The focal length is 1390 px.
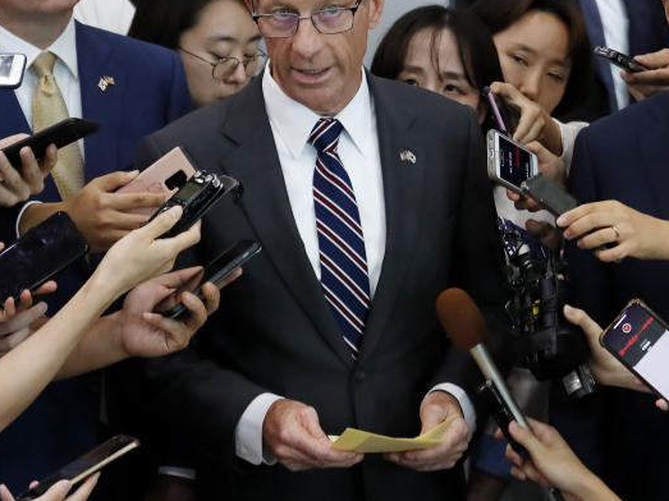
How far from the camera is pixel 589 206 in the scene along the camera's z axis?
8.17 ft

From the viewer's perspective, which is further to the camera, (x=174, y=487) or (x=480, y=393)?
(x=174, y=487)

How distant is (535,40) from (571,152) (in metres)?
0.42

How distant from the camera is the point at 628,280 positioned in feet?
8.91

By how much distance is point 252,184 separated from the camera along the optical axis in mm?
2632

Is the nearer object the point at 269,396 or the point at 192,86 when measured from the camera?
the point at 269,396

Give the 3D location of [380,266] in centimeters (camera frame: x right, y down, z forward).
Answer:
(9, 3, 265)

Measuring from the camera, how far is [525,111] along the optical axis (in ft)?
10.6

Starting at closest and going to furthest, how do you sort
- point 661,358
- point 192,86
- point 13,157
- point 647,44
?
point 661,358 → point 13,157 → point 192,86 → point 647,44

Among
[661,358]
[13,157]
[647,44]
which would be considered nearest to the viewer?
[661,358]

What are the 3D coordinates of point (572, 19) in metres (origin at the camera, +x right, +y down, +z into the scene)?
(0.64, -0.63, 3.72)

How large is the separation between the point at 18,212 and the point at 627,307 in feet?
4.33

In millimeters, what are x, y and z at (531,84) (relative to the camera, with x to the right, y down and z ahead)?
(519, -437, 3631)

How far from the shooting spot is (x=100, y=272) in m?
2.46

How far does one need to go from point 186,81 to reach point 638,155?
3.78ft

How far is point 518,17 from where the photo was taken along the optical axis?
367 cm

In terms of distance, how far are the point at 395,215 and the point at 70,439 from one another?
0.91 m

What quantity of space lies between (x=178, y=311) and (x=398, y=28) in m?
1.20

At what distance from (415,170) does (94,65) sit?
35.8 inches

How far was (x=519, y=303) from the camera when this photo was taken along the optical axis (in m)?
2.59

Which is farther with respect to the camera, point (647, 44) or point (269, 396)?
point (647, 44)

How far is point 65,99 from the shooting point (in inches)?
126

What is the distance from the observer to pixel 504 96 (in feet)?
10.8
